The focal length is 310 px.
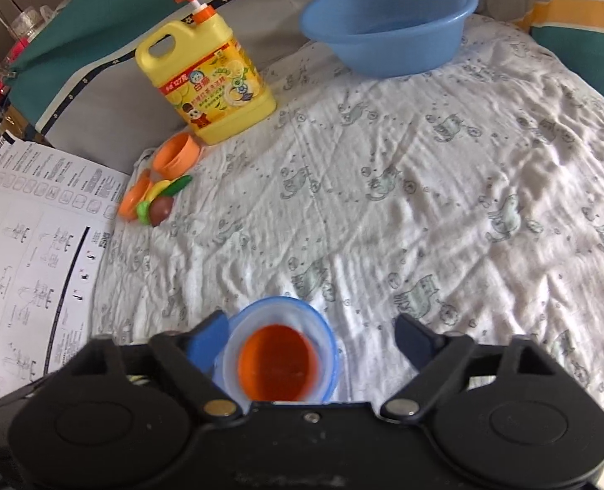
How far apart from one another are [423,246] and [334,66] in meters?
0.380

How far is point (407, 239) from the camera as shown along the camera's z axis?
10.26 inches

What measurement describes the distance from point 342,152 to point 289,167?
0.071 meters

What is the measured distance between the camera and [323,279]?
28.1 cm

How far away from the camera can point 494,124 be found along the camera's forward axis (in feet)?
0.895

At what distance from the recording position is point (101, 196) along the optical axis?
652mm

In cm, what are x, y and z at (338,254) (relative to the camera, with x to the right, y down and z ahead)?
(3.4, 0.8, 28.6)

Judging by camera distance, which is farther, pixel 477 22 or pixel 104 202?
pixel 104 202

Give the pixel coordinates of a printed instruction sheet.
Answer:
(28, 259)

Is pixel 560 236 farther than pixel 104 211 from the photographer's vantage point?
No

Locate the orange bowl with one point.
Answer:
[278,363]

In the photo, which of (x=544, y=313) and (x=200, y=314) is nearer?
(x=544, y=313)

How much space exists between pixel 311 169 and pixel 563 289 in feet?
0.981

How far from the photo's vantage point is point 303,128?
41.1 cm

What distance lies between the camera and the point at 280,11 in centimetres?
46.5

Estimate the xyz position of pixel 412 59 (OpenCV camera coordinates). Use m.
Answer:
(0.143, -0.244, 0.337)

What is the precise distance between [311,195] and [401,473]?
0.320 m

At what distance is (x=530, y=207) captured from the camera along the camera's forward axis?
0.697 feet

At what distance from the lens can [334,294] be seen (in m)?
0.269
